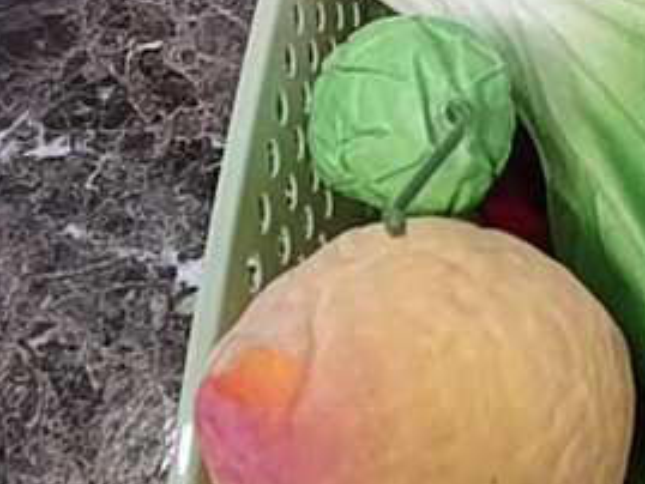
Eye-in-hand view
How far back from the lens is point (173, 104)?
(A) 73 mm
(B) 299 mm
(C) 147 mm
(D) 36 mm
(B)
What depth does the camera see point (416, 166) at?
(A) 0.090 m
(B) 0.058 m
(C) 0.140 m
(C)
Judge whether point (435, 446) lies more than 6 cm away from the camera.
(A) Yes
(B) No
(A)
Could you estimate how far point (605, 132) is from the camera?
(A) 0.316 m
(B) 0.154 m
(B)
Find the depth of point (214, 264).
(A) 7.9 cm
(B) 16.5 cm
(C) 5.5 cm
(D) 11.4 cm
(B)
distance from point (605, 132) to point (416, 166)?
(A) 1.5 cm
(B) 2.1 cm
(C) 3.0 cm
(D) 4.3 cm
(D)
